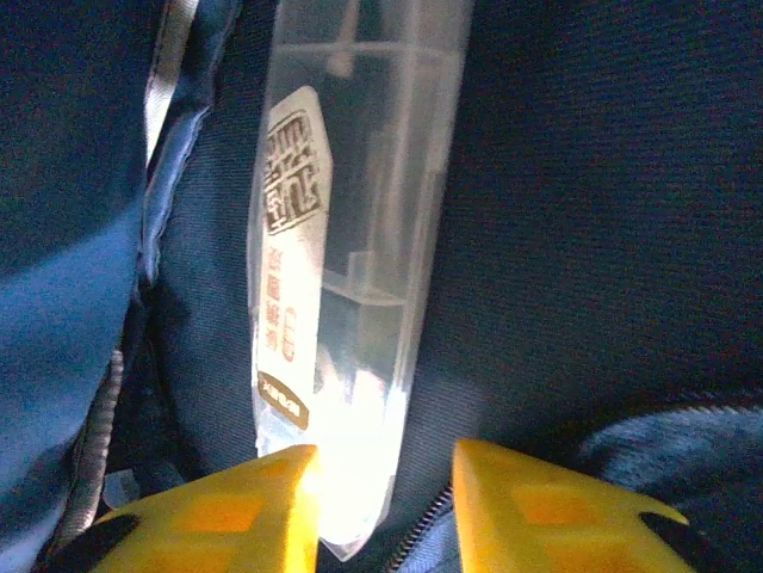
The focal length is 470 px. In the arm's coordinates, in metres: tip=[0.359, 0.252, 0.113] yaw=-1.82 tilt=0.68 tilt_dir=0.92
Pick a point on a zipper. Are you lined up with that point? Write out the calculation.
Zipper: pixel (441, 504)
Where the gripper would land if it went straight down: (421, 437)
Error right in the picture ≈ 0.007 m
Error up in the picture ≈ -0.013 m
Picture right, in the arm's axes = (cos(yaw), sin(yaw)) = (cos(-1.82), sin(-1.82)) = (-0.247, -0.969)
Picture up, in the arm's axes = (-sin(yaw), cos(yaw)) = (0.969, -0.247)
Move = error right × picture right + error up × picture up = 0.007 × (-0.247, -0.969) + (-0.013) × (0.969, -0.247) = (-0.014, -0.004) m
Target = tip + move = (0.359, 0.252) + (-0.014, -0.004) = (0.345, 0.248) m
Distance to move = √((-0.014)² + (-0.004)²) = 0.015 m
Lined up (within 0.02 m)? 0.015 < 0.02, so yes
